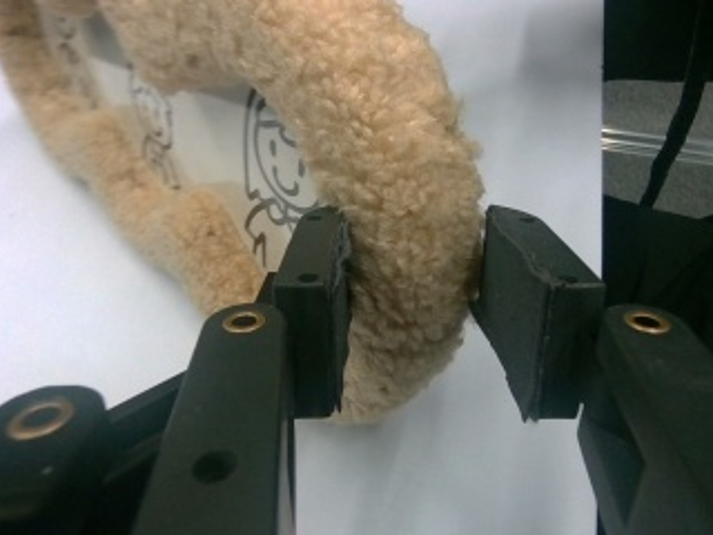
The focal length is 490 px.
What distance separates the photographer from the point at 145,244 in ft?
0.70

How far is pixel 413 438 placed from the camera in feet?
0.53

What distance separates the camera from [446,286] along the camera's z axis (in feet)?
0.35

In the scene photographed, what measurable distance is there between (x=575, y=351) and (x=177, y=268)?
0.16 metres

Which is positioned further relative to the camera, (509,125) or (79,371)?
(509,125)

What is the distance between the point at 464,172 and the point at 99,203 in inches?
8.44

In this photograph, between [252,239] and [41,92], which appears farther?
[41,92]

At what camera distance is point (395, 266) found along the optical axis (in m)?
0.10

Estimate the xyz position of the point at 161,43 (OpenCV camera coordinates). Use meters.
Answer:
(-0.058, -0.067, 0.148)

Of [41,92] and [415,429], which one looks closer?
[415,429]

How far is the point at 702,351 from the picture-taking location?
6.5 centimetres

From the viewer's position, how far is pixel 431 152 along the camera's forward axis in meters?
0.10

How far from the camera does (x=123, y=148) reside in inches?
9.15

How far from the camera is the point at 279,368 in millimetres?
65

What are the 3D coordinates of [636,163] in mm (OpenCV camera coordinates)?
(612, -227, 1018)

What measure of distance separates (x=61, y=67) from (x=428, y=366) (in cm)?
24.7

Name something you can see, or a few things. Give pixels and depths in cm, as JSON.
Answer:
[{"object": "fleece", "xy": [382, 143], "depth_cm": 9.9}]

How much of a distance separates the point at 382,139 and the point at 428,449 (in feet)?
0.35
